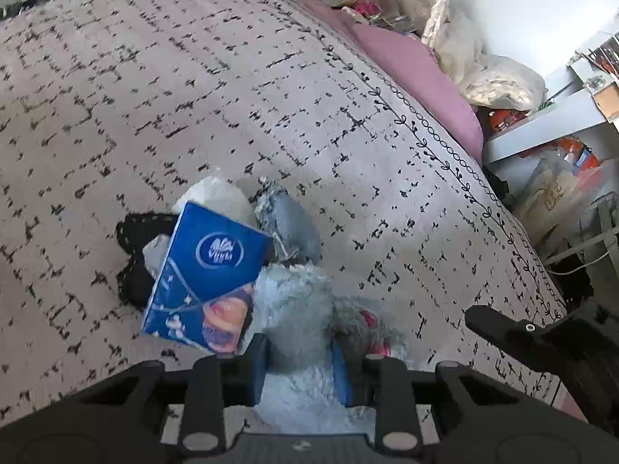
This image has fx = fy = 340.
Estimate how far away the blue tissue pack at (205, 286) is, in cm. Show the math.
Physical span ≈ 6.6 cm
Endpoints: (185, 343), (229, 219)
Span in the image = √((229 - 185)² + (343 - 219)²) = 132 px
Depth = focal length × physical span / span in the image = 340 × 6.6 / 132 = 17.0 cm
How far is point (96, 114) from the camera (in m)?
0.203
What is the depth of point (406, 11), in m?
0.453
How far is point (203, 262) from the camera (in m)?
0.161
